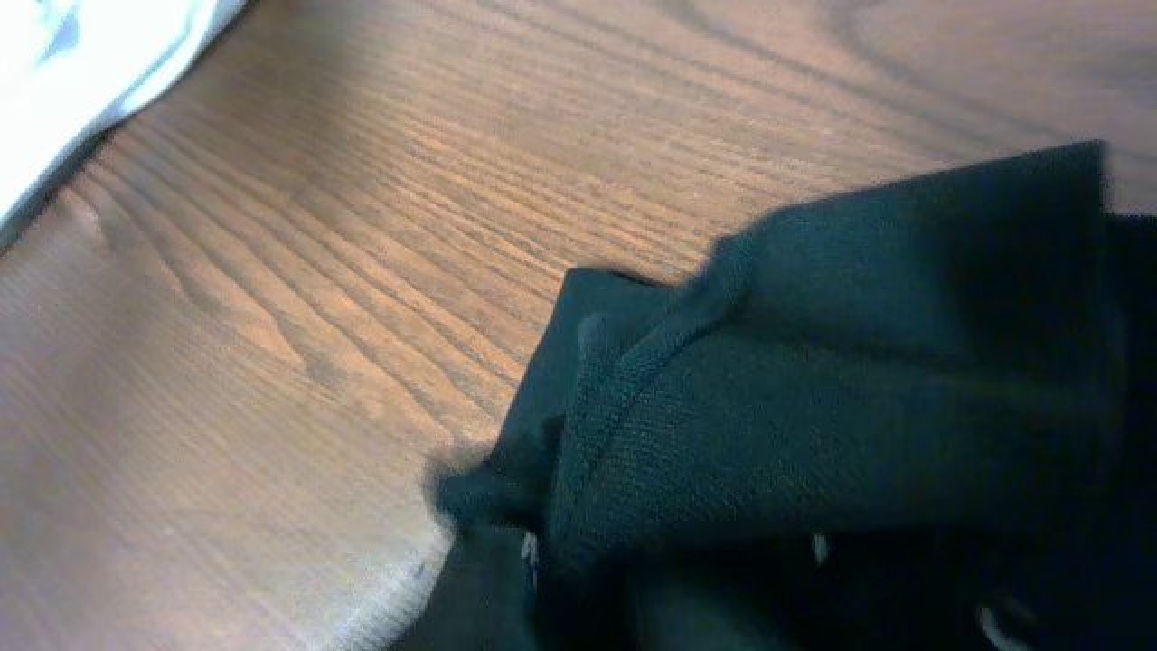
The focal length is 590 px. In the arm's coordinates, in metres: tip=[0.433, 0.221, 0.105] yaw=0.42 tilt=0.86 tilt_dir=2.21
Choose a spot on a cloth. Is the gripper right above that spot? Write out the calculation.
Cloth: pixel (94, 53)
Going straight down, the gripper lands at: (657, 556)
Gap right in the image ≈ -0.301 m
Gap up in the image ≈ 0.265 m
Image right, in the arm's axes = (cos(yaw), sin(yaw)) = (cos(0.42), sin(0.42)) = (0.913, 0.408)
Image up, in the arm's axes = (-sin(yaw), cos(yaw)) = (-0.408, 0.913)
Move = gap right × image right + gap up × image up = -0.301 × (0.913, 0.408) + 0.265 × (-0.408, 0.913) = (-0.383, 0.119) m
New position = tip + move = (0.433, 0.221) + (-0.383, 0.119) = (0.050, 0.340) m
Distance to move = √((-0.383)² + 0.119²) = 0.401 m
Lined up (within 0.02 m)? 0.401 ≥ 0.02, so no
